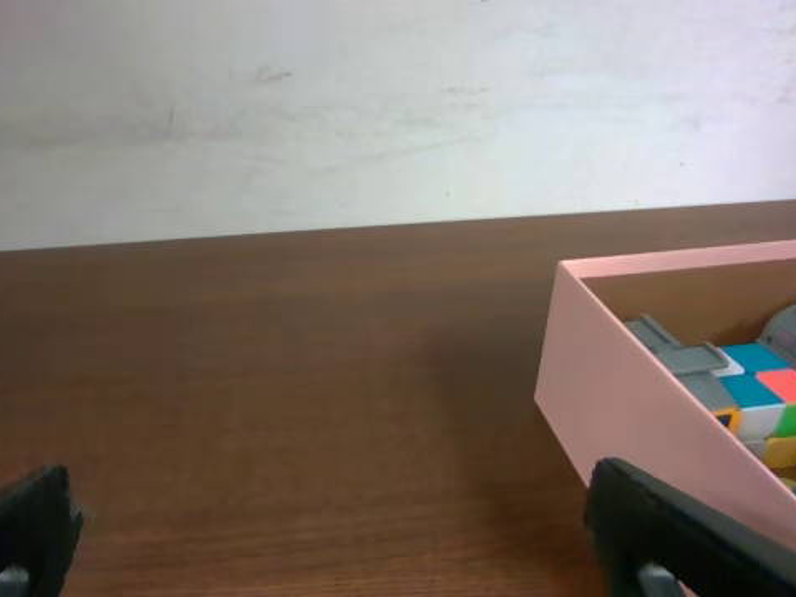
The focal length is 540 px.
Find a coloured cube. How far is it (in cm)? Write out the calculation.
Location: (760, 405)
Endpoints: (748, 375), (765, 438)
Span in the image = sqrt((765 - 748)^2 + (438 - 375)^2) = 65 px
Actual span ≈ 3.3 cm
Depth = focal length * actual span / span in the image = 540 * 3.3 / 65 = 27.4 cm
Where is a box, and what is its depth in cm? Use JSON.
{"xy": [621, 412], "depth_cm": 26.0}
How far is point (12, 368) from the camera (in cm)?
42.4
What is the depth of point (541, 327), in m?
0.433
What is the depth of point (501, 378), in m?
0.380
